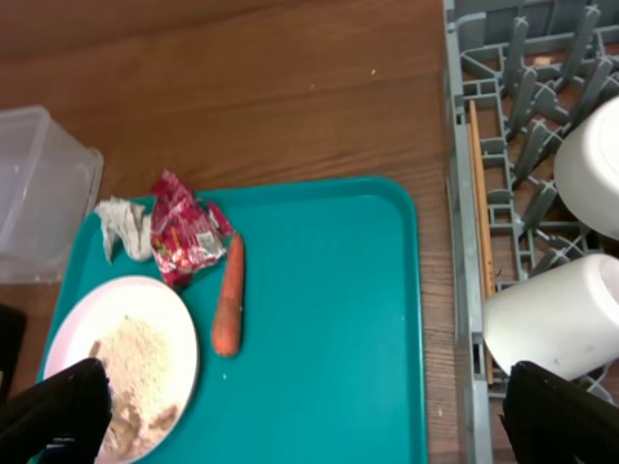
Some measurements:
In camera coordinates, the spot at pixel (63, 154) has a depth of five hundred five millimetres.
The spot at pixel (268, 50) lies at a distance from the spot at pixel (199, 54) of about one hundred eleven millimetres.
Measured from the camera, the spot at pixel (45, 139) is four hundred seventy millimetres away.
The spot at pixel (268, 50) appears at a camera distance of five hundred sixty millimetres.
